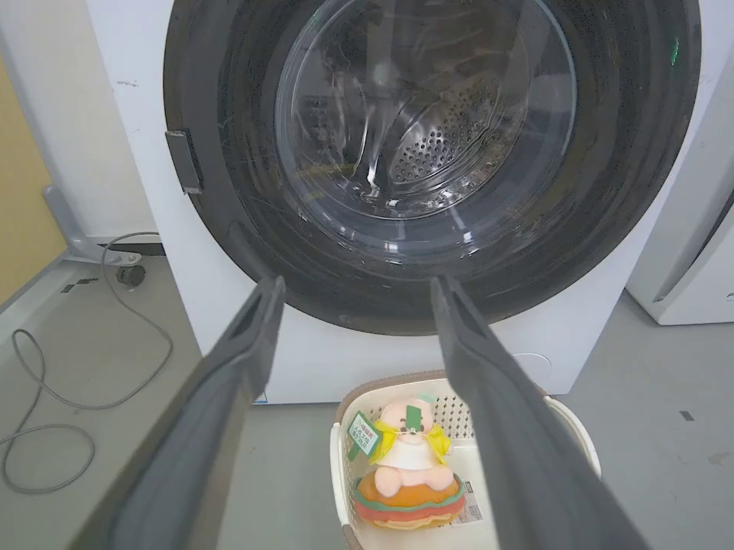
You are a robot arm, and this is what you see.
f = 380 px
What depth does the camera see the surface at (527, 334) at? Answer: Estimated at 558 millimetres.
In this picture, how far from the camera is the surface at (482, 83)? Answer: About 389 millimetres.
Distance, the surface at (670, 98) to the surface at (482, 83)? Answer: approx 171 millimetres
